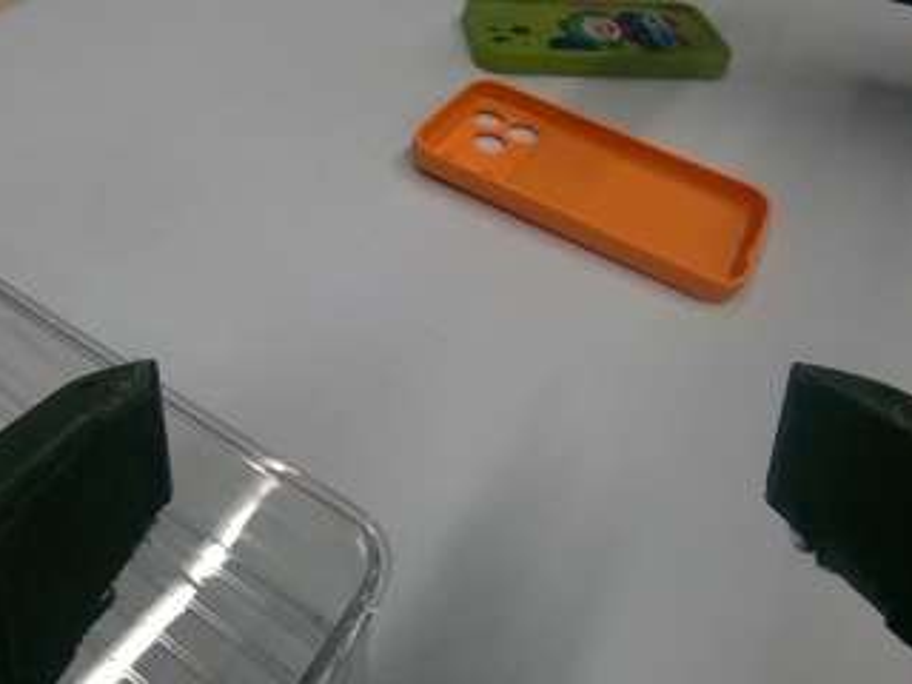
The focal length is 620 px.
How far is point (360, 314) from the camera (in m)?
0.23
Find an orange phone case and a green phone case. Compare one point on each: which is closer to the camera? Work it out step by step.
Orange phone case: at (605, 183), depth: about 28.7 cm
Green phone case: at (594, 35), depth: about 35.8 cm
Comparison: 28.7 < 35.8
Closer to the camera: orange phone case
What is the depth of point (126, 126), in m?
0.29
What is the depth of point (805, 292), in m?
0.26
